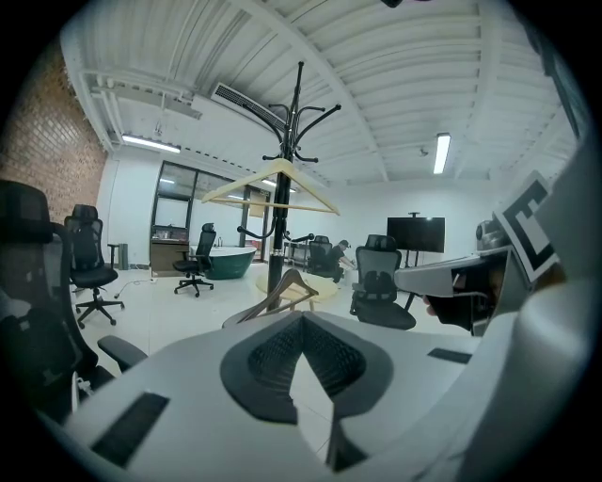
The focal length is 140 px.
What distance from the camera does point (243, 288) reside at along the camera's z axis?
3.87m

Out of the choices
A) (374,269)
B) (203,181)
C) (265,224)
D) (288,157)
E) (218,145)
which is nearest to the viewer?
(288,157)

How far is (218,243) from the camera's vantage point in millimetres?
5811

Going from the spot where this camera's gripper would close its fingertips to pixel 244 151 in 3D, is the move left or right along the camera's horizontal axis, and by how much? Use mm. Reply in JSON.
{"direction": "left", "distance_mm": 1981}

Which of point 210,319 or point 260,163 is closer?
point 210,319

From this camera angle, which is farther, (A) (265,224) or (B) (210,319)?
(A) (265,224)

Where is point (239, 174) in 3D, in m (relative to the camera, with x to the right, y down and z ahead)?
(-2.759, -2.602, 5.640)

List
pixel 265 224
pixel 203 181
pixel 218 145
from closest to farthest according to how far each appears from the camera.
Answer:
pixel 218 145 < pixel 203 181 < pixel 265 224

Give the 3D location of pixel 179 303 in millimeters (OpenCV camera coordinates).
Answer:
(-2565, 1436, 2235)

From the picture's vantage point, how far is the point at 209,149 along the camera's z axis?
4.00 m

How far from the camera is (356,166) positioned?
420.8cm

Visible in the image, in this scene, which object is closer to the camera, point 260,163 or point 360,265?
point 360,265

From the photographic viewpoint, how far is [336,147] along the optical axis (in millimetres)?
3479

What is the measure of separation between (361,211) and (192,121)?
6.09 meters

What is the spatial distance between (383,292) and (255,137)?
448.1 cm

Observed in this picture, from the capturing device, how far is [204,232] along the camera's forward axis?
128.60 inches

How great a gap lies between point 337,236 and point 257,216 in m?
4.21

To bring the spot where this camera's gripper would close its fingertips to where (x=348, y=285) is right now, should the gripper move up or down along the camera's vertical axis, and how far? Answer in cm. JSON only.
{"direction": "down", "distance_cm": 167.7}

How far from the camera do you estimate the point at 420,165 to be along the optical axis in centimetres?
317.1

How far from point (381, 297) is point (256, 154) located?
529.3 cm

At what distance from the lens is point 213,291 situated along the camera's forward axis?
322.9 cm

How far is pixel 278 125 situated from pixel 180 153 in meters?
4.26

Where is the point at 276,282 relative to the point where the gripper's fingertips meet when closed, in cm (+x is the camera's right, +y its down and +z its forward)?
(-10.8, 12.7, 40.2)

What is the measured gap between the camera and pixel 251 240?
710.1 cm

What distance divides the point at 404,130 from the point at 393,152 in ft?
2.79

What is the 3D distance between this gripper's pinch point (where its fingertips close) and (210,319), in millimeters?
3058

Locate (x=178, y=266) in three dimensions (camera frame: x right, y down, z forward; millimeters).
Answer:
(-2857, 744, 2618)
